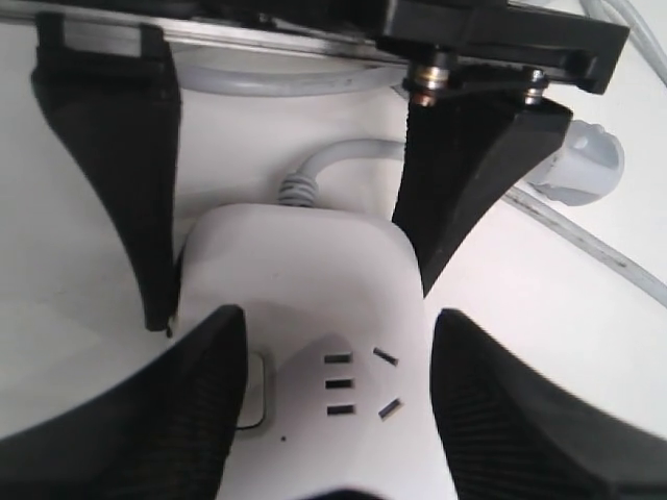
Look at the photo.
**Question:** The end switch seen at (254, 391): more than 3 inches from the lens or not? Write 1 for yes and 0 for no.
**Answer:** 1

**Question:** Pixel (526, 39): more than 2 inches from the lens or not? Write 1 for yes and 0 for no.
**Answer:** 1

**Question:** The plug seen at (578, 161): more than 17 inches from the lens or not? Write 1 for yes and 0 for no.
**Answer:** 0

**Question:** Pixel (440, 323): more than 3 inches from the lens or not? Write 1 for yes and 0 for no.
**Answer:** 1

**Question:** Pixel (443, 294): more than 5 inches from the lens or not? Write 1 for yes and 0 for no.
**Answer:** 1

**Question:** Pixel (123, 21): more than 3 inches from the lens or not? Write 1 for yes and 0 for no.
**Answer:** 1

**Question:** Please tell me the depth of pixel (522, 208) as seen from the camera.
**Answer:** 8.7 inches

